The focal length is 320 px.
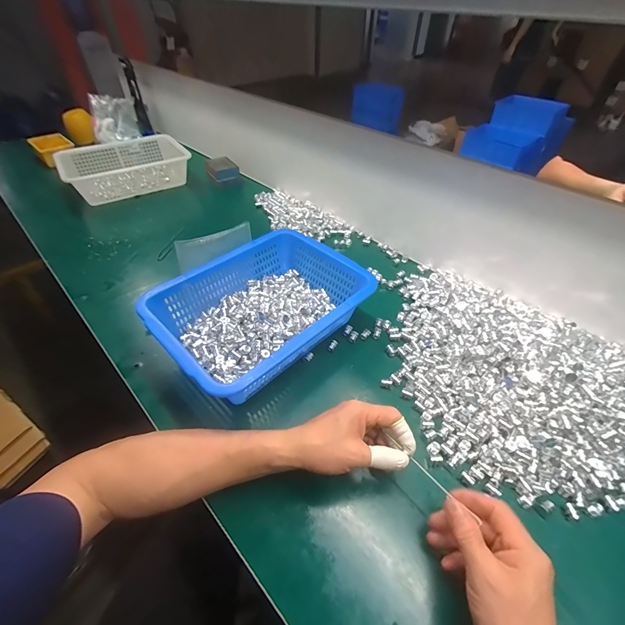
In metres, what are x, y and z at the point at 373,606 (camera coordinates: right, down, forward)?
(0.057, 0.278, 0.306)

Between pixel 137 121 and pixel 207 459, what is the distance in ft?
4.356

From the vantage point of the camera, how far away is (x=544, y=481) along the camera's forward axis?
0.376m

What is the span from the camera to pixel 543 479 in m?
0.377

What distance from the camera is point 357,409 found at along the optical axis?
0.352m

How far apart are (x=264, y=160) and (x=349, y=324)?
608 mm

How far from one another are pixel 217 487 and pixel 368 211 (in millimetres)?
666

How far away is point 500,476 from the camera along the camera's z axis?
383 mm

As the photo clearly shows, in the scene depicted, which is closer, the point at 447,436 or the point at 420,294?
the point at 447,436

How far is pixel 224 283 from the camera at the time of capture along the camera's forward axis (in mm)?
547

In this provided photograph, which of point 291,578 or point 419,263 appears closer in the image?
point 291,578

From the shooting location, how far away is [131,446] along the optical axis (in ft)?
1.123

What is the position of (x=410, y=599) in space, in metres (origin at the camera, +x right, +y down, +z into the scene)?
(0.094, 0.274, 0.309)

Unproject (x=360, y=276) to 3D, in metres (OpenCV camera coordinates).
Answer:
(0.078, -0.058, 0.524)

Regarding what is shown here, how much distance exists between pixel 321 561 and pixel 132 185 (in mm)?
953

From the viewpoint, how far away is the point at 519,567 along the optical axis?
0.266m

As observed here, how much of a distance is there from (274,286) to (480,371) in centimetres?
35.6

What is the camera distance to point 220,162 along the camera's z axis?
0.948 meters

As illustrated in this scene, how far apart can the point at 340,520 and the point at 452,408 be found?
206 mm

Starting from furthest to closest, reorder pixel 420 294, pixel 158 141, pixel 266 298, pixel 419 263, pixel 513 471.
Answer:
pixel 158 141 > pixel 419 263 > pixel 420 294 > pixel 266 298 > pixel 513 471

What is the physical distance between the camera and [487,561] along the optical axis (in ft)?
0.891

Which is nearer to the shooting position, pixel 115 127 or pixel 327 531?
pixel 327 531

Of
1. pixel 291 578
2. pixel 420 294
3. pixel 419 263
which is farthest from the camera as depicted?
pixel 419 263
